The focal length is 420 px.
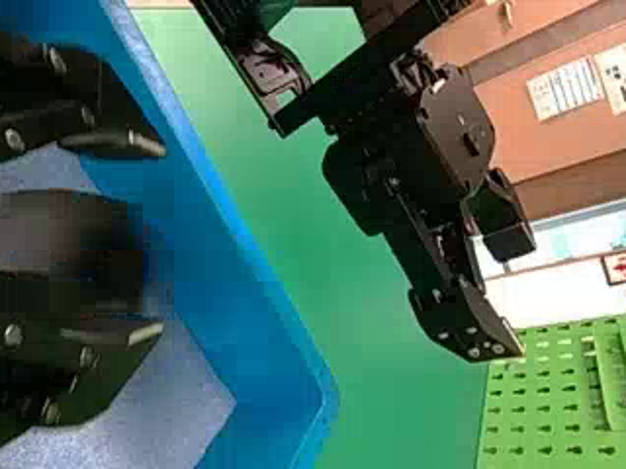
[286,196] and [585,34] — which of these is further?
[585,34]

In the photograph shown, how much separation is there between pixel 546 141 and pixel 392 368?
5.987ft

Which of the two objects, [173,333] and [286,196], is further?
[286,196]

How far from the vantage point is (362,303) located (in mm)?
615

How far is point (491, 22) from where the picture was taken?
1.913m

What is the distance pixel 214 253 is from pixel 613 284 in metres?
1.266

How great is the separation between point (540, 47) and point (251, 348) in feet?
6.945

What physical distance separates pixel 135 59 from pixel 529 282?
4.604 feet

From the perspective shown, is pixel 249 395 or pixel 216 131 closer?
pixel 249 395

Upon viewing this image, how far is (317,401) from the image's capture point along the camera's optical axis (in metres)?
0.331

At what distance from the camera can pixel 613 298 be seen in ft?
3.604

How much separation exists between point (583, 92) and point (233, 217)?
6.983 feet

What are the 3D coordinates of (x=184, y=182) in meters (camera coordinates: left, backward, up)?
(0.085, -0.289, 0.035)

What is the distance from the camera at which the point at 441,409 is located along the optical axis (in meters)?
0.727

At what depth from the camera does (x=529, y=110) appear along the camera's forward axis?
1.969 meters

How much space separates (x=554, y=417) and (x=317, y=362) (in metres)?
0.695

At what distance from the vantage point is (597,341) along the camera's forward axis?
0.884 meters

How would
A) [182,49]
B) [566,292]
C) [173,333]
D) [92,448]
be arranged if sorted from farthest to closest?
[566,292], [182,49], [173,333], [92,448]

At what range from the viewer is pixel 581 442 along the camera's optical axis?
710 mm

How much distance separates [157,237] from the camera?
0.321m

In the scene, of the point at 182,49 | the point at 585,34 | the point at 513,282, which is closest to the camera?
the point at 182,49

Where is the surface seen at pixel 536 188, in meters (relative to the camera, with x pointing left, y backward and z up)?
(-1.189, -2.162, 0.244)

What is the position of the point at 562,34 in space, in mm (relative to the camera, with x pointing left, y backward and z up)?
(-1123, -1823, 905)
